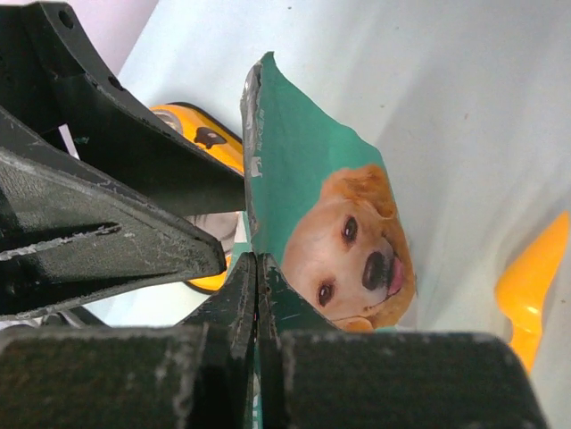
depth reading for the surface at (500, 206) (cm): 45.0
depth reading for the surface at (92, 36) (cm): 72.6
depth reading for the surface at (472, 307) (cm): 42.9
depth reading for the surface at (201, 56) (cm): 67.9
depth reading for the surface at (12, 397) (cm): 2.9
depth reading for the surface at (86, 280) (cm): 13.0
the surface at (142, 41) depth from viewpoint (cm): 74.7
direct distance the surface at (92, 36)–the surface at (472, 307) (cm): 79.5
